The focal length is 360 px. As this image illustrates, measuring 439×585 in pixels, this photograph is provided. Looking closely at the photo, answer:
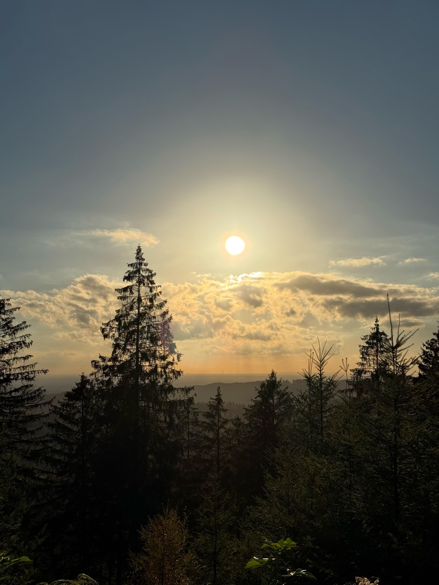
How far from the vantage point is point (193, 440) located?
38844 mm

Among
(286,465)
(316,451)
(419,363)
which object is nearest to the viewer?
(419,363)

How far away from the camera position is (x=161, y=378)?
2170 cm

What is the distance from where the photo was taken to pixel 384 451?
31.2 feet

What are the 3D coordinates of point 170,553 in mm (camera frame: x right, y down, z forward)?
(-1893, 10123, 13766)

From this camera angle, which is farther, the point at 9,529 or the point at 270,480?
the point at 270,480

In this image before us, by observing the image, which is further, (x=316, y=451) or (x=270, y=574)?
(x=316, y=451)

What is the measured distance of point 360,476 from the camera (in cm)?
1021

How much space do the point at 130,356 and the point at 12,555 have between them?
16.4 m

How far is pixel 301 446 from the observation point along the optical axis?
710 inches

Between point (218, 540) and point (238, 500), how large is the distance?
1358 centimetres

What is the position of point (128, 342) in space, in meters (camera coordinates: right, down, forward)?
(-5.54, 3.05, 21.69)

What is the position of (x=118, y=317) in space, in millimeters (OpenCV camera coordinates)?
(-6191, 1529, 21812)

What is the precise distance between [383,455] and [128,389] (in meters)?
15.4

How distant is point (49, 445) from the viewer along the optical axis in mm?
22781

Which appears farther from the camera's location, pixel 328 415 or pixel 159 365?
pixel 159 365

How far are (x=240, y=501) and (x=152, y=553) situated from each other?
14.5m

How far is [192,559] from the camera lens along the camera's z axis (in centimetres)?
1576

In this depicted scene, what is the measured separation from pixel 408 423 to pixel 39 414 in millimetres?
18377

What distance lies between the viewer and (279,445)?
28.5 m

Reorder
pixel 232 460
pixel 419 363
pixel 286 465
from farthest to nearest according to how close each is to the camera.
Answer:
pixel 232 460 > pixel 286 465 > pixel 419 363

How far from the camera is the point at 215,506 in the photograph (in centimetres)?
1691

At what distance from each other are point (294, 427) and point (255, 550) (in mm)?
7318
